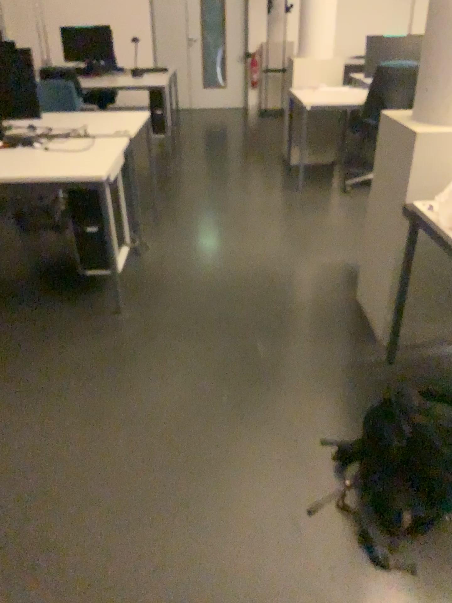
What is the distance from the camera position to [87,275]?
2.97 meters

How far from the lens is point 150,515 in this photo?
159cm

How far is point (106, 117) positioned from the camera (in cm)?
372

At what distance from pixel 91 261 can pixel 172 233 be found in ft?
3.43

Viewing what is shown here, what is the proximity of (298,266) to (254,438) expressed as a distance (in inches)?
58.5

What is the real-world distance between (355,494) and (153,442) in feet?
2.37

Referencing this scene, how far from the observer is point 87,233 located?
2646 mm

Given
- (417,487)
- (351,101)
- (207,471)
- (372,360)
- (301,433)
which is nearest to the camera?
(417,487)

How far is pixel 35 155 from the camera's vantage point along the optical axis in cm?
272

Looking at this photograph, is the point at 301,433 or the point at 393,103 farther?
the point at 393,103

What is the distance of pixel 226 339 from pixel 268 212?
181 centimetres

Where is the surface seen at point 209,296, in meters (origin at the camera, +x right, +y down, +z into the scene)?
(-0.09, 0.01, 2.83)

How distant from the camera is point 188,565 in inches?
56.6

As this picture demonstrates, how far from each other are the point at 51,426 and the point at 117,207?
4.60ft

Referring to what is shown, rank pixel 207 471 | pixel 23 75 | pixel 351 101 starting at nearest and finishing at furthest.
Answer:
pixel 207 471 < pixel 23 75 < pixel 351 101

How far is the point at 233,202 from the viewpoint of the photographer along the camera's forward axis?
4.23 meters

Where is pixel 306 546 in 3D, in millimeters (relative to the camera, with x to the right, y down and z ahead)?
(237, 735, 1489)

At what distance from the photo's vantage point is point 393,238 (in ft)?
7.58

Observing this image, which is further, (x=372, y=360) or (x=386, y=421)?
(x=372, y=360)

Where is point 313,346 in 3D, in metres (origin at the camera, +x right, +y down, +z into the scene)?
(0.41, 0.24, 2.39)

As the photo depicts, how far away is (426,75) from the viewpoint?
2.00m

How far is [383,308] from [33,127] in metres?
2.35

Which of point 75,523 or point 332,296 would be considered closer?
point 75,523
